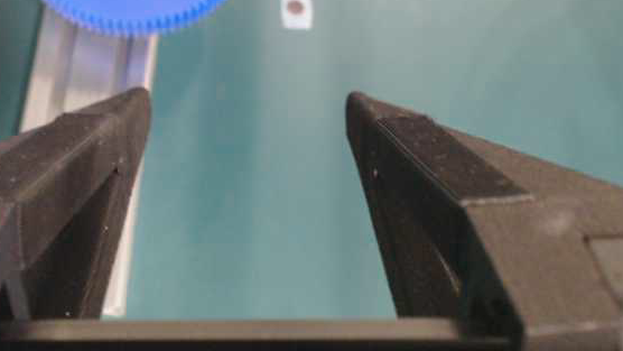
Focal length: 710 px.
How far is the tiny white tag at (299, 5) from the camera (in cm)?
43.5
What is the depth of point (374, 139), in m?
0.136
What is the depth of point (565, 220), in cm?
9.0
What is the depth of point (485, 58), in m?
0.448
